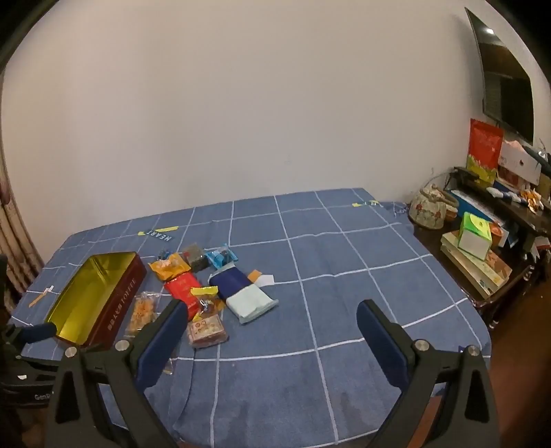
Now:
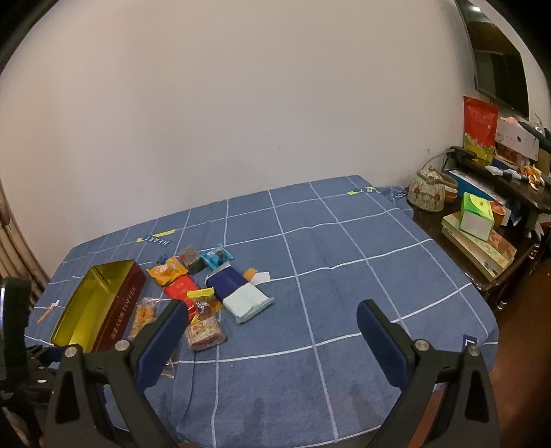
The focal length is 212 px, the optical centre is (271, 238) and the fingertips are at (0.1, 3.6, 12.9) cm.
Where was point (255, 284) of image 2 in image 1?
[259, 286]
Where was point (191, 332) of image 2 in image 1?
[193, 329]
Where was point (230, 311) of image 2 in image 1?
[233, 310]
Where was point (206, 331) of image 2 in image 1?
[209, 329]
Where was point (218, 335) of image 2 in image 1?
[221, 334]
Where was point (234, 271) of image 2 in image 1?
[238, 272]
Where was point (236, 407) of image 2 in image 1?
[236, 406]
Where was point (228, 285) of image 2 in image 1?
[233, 285]
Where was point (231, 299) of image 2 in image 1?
[234, 299]
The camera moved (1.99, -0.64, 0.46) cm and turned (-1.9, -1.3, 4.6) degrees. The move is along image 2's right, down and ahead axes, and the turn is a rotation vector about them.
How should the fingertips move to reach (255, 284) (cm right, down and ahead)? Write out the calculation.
Match in image 1: (259, 286)
Lens distortion: too large to triangulate
Estimated depth ≈ 33.9 cm
Right of the camera ≈ -2.7 cm
Down from the camera ≈ 7.5 cm
Offset = (right, down, depth) - fingertips = (-2.7, 7.5, 33.9) - (0.1, 3.6, 12.9) = (-2.8, 3.9, 21.0) cm
If I closed now, would that point be between the fingertips? no
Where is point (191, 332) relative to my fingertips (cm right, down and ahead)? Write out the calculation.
Match in image 1: (193, 329)
Lens distortion: too large to triangulate
Estimated depth ≈ 25.3 cm
Right of the camera ≈ -10.9 cm
Down from the camera ≈ 12.8 cm
Offset = (right, down, depth) - fingertips = (-10.9, 12.8, 25.3) - (0.1, 3.6, 12.9) = (-11.0, 9.2, 12.4) cm
If I closed now, would that point be between the fingertips? no
